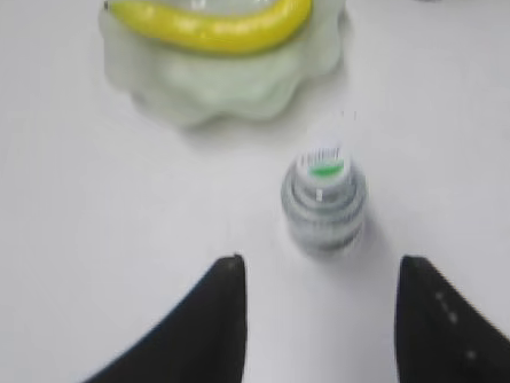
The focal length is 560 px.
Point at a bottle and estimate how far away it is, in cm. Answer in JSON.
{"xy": [323, 186], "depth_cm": 30.7}
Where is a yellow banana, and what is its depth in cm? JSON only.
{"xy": [236, 34], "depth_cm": 50.0}
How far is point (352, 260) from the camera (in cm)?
45.9
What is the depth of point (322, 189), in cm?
30.7
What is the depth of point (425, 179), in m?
0.48
